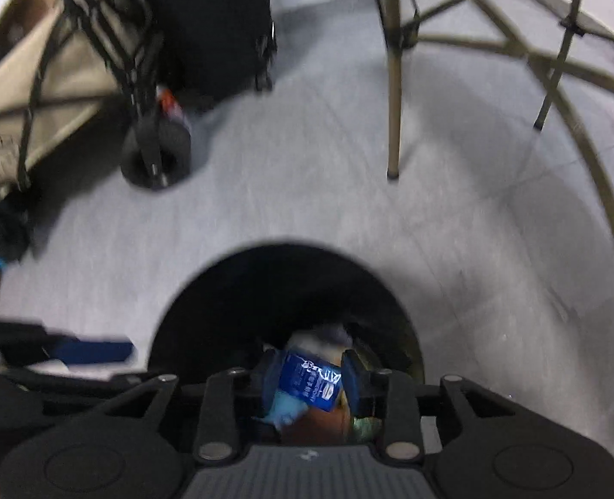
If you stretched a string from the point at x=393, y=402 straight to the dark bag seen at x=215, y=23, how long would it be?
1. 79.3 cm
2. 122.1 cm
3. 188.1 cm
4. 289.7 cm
1
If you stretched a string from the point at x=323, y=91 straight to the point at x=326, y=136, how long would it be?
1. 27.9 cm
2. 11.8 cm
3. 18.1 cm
3
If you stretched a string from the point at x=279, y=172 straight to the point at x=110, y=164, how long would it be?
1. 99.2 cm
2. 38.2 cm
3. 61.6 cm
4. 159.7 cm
3
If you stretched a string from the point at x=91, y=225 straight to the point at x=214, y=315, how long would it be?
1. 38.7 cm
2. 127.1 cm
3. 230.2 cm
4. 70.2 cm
4
